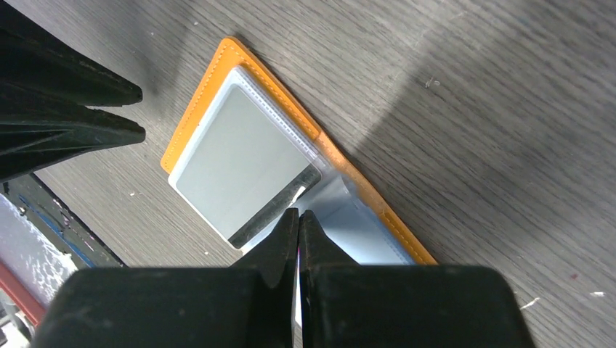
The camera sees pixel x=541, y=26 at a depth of 9 cm.
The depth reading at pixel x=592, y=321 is 11 cm.
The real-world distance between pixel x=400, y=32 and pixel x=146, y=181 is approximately 20 cm.
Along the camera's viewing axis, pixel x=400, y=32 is 10 cm out.
